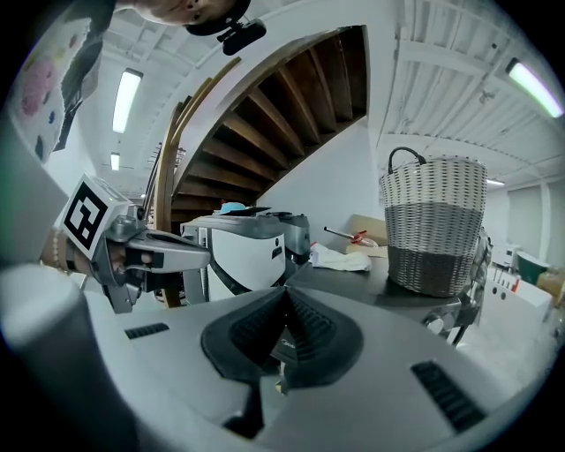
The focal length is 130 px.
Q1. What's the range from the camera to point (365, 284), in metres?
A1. I'd say 0.406m.

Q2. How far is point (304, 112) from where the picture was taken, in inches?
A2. 42.0in.

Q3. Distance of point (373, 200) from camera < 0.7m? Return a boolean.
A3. False

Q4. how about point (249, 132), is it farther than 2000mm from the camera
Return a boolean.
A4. False

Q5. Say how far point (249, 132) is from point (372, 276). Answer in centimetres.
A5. The distance is about 138.7cm.

